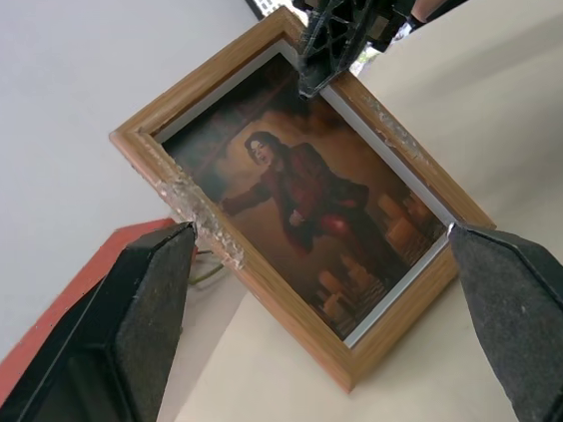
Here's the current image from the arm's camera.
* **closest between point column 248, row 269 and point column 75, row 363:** point column 75, row 363
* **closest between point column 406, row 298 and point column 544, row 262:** point column 544, row 262
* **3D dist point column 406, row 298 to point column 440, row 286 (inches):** 0.8
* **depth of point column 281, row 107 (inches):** 8.6
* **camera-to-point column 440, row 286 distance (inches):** 8.0
